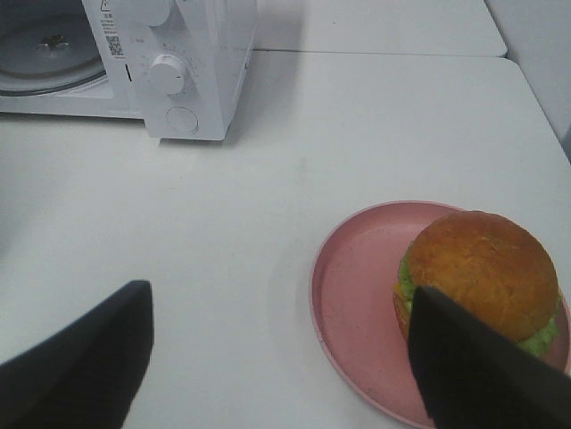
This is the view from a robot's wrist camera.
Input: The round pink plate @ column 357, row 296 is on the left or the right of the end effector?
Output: right
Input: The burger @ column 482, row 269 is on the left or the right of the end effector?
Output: right
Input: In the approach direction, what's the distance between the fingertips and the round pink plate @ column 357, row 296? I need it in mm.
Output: 232
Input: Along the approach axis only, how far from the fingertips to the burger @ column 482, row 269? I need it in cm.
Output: 14.5
